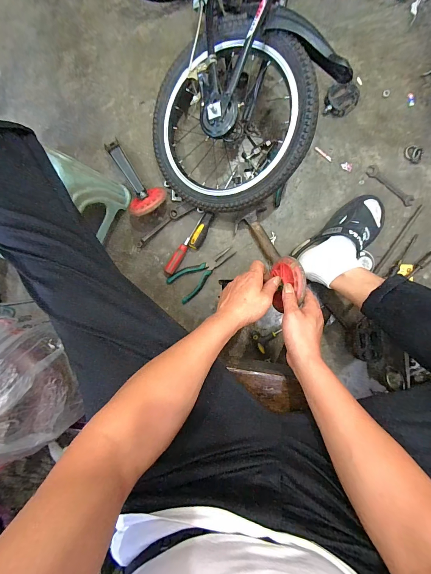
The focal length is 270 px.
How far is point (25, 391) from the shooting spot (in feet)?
1.419

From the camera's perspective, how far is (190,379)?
35.9 centimetres

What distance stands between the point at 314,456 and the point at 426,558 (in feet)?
0.413

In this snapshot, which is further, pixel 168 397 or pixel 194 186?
pixel 194 186

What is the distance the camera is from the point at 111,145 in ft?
2.263

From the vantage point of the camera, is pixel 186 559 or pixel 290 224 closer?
pixel 186 559

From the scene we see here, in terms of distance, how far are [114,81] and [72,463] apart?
2.757ft

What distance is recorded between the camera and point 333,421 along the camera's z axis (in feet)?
1.129

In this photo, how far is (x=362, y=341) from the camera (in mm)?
701

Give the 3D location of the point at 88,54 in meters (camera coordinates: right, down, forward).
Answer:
(-0.329, -0.601, 0.702)

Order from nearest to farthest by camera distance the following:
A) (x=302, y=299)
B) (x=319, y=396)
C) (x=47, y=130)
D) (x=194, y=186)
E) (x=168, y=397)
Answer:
(x=168, y=397)
(x=319, y=396)
(x=302, y=299)
(x=194, y=186)
(x=47, y=130)

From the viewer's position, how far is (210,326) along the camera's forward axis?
40.7cm

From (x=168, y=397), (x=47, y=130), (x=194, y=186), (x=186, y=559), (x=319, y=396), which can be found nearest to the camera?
(x=186, y=559)

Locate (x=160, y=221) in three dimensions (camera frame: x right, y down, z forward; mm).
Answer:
(-148, -177, 726)

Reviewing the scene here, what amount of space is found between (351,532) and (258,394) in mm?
202

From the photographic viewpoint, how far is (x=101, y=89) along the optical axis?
706mm

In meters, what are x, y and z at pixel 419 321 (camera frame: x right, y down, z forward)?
(0.343, 0.058, 0.458)

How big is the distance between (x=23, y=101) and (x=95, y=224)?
15.98 inches

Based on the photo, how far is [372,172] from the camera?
703 mm

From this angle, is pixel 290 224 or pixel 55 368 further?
pixel 290 224

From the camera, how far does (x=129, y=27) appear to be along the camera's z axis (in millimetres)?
690

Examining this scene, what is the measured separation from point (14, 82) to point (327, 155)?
84.1 cm

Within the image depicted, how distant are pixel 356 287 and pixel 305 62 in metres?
0.442
